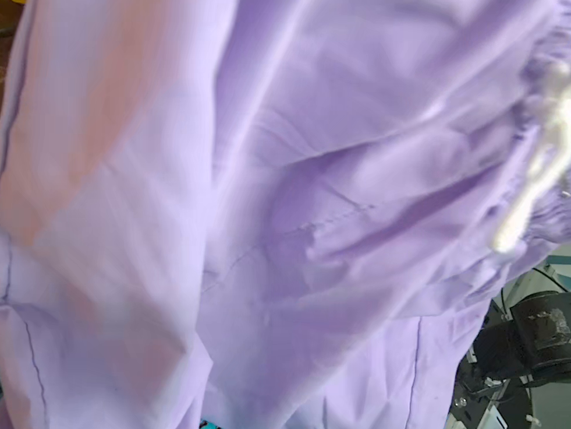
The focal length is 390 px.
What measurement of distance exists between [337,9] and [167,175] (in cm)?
6.5

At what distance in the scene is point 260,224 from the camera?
0.565 ft

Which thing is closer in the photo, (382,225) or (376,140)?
(376,140)

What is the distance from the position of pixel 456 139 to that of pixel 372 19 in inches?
2.51

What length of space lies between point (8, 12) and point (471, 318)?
545mm

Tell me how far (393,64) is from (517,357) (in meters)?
0.469

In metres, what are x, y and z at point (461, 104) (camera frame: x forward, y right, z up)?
(0.153, 0.062, 0.036)

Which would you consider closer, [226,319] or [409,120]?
[409,120]

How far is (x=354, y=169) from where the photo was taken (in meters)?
0.153

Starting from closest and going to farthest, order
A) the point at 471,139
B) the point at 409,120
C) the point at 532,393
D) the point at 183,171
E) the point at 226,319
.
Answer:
the point at 183,171
the point at 409,120
the point at 471,139
the point at 226,319
the point at 532,393

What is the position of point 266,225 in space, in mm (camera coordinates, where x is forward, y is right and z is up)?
(174, -9, -5)

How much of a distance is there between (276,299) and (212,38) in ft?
0.414

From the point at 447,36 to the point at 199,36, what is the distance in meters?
0.077

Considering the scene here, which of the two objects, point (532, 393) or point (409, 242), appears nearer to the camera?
point (409, 242)

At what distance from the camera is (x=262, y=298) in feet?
0.629

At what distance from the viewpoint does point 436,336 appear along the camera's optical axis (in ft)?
0.943

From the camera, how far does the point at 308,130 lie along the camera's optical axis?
5.53 inches

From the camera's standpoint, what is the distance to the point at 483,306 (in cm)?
29.0

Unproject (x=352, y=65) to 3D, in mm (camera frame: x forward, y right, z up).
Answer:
(126, 19, 42)

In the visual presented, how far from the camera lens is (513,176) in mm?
174

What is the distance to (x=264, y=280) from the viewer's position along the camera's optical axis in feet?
0.614

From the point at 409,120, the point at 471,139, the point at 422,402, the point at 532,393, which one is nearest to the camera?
the point at 409,120

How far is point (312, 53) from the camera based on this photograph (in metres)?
0.124
